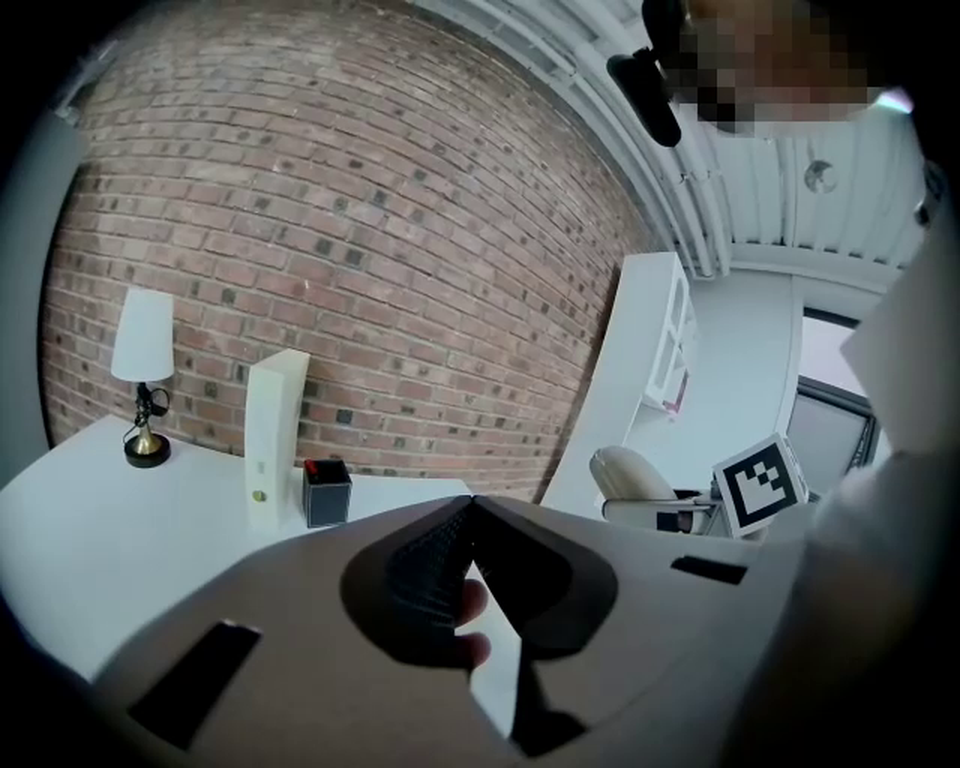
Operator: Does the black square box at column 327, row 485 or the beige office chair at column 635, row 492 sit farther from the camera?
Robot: the black square box
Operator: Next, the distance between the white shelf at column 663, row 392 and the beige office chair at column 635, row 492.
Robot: approximately 40.4 inches
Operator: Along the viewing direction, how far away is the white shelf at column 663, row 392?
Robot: approximately 36.0 inches
